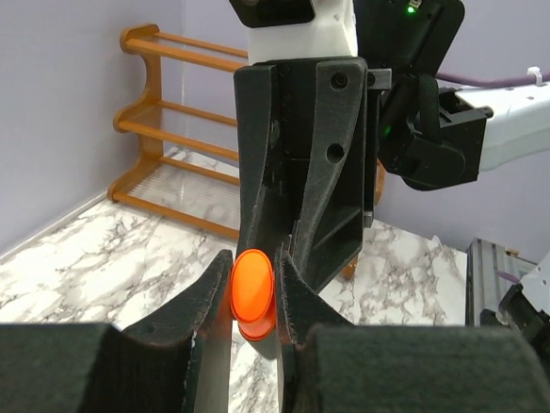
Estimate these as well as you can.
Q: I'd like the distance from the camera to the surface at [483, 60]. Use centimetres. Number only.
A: 65.7
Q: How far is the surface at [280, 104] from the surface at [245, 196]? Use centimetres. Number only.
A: 5.3
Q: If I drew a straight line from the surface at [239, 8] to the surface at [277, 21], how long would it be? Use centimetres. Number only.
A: 2.0
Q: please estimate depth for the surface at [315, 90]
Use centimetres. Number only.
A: 18.8
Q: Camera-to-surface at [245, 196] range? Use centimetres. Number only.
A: 18.0
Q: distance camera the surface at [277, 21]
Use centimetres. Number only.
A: 19.0
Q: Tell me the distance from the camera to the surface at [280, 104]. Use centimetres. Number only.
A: 19.3
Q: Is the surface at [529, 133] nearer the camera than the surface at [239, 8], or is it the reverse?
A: surface at [239, 8]
